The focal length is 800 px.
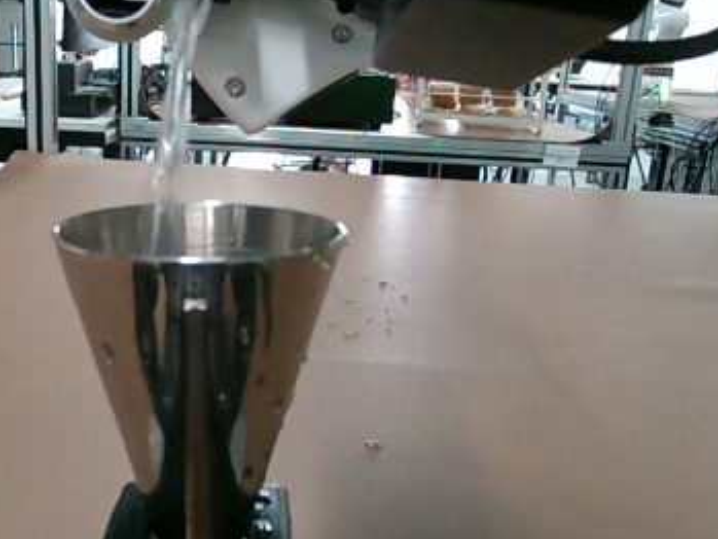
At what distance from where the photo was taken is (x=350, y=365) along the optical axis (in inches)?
21.64

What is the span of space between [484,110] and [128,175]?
4.019 ft

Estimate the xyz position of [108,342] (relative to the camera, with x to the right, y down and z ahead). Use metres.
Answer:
(-0.040, 0.012, 0.122)

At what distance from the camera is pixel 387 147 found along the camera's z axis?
73.26 inches

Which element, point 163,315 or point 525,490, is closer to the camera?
point 163,315

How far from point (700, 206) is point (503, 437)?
873mm

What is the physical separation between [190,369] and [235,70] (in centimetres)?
15.4

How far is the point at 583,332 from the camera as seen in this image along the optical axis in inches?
25.76

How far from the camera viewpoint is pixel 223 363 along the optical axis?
0.395 feet

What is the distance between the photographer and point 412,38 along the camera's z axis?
0.628 feet

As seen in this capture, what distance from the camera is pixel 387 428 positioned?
0.466 meters

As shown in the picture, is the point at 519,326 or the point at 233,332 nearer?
the point at 233,332

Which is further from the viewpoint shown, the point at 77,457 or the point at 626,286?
the point at 626,286

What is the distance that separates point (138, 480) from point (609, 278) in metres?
0.734

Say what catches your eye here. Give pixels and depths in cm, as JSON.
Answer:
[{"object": "thin stream", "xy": [173, 105], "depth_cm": 19.9}, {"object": "jigger", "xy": [200, 354], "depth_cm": 11.9}]

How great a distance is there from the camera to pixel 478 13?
173mm

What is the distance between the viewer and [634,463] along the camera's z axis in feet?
1.499

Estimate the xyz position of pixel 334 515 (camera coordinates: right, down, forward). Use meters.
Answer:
(-0.012, 0.115, 0.377)
